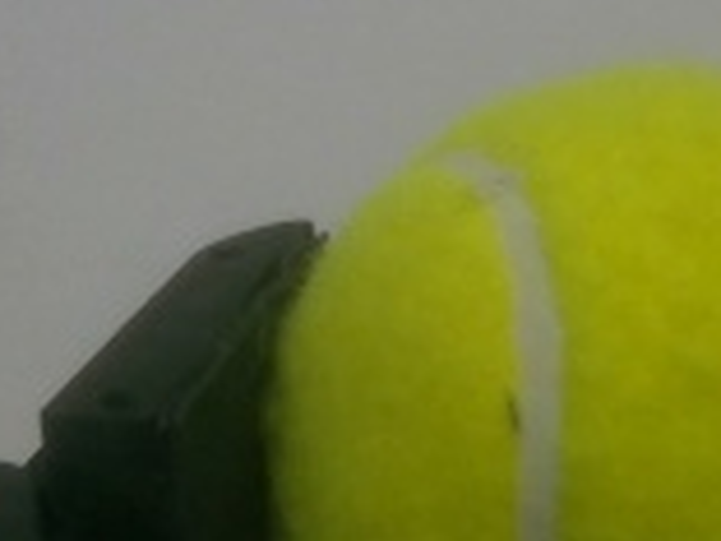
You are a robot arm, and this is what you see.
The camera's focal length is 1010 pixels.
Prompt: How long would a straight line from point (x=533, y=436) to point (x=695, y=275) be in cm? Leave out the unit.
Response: 1.5

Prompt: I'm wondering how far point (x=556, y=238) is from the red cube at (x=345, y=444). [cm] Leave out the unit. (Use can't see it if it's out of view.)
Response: can't see it

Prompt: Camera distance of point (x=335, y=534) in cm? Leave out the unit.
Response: 7.6

